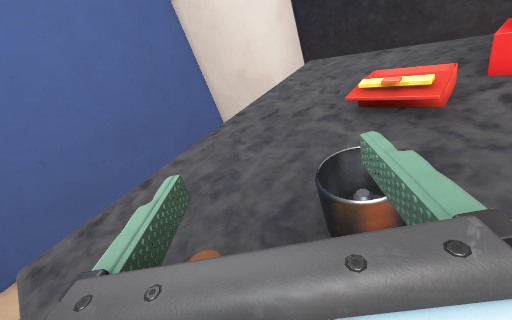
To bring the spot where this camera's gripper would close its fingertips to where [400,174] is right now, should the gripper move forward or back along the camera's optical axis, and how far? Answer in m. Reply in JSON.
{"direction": "back", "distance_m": 0.054}

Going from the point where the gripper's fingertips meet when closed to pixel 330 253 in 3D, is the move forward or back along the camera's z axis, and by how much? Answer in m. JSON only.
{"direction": "back", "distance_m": 0.094}

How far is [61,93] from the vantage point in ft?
5.931

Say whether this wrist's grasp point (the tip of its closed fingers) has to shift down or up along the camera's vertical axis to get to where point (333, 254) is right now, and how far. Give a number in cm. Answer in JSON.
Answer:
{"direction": "down", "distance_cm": 1.7}

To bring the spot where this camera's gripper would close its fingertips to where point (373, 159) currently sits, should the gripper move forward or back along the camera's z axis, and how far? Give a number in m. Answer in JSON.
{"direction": "back", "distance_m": 0.031}

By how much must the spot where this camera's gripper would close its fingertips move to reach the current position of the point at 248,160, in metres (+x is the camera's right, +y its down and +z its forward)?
(-0.026, -0.004, 0.434)

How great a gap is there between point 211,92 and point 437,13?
2160mm

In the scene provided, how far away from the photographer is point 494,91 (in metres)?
0.495

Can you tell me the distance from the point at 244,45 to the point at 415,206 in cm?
217.6

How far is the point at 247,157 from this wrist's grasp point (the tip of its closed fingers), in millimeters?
449

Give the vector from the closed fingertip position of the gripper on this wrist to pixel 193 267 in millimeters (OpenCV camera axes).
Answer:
(-25, 24, -86)

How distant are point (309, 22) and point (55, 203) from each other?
219.6 centimetres

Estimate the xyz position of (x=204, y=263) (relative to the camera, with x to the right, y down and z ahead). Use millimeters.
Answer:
(-14, 28, 66)

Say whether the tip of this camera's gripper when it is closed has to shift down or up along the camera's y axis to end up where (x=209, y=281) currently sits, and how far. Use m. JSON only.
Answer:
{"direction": "down", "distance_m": 0.025}

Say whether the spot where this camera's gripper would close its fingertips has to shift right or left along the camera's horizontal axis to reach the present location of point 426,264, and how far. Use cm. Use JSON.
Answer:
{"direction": "right", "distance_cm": 2.7}

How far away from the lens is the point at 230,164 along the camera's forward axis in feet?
1.965

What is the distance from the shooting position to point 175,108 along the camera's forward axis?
2.462m

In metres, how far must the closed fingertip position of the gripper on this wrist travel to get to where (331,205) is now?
0.164

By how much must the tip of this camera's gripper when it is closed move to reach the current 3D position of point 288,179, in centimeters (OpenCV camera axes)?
(5.6, 3.3, 32.6)

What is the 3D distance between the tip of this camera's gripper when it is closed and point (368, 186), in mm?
275
